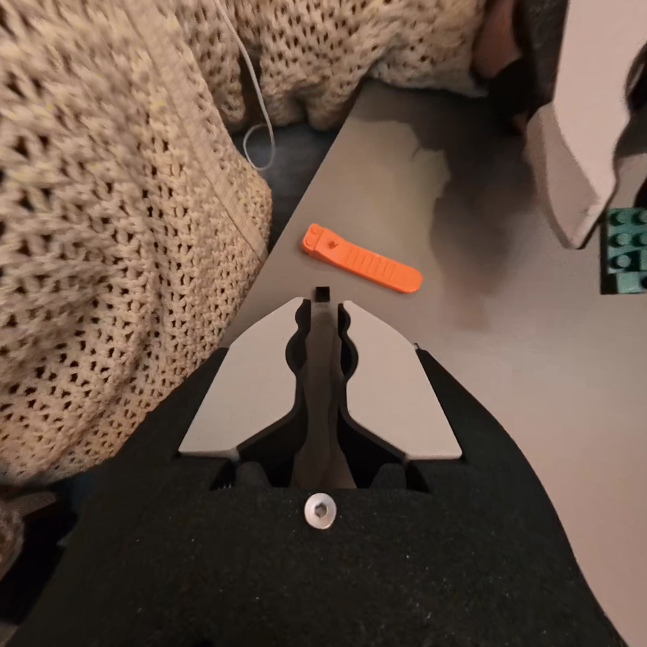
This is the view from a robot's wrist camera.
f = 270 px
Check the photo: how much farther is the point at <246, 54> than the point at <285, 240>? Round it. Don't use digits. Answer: Four centimetres
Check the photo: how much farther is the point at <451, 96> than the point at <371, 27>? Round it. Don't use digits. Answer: Three centimetres
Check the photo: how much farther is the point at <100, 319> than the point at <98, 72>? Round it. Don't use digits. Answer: Three centimetres
